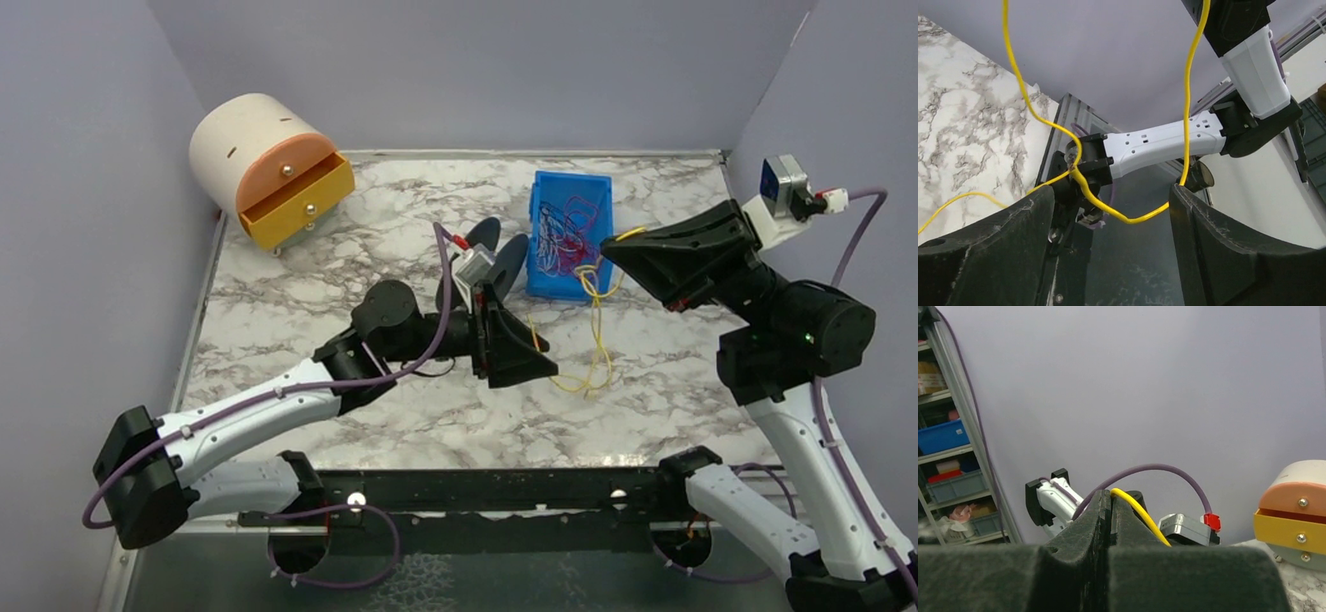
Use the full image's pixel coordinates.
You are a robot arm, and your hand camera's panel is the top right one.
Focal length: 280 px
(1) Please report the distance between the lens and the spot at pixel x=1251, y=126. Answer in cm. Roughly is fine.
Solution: 42
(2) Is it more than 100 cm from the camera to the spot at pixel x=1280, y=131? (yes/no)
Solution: no
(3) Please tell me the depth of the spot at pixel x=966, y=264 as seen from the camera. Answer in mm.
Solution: 64
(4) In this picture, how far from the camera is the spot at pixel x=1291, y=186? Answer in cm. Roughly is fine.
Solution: 221
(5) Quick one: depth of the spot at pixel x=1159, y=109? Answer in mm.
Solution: 768
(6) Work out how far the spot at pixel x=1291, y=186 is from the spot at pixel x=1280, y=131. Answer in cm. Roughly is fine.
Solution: 214
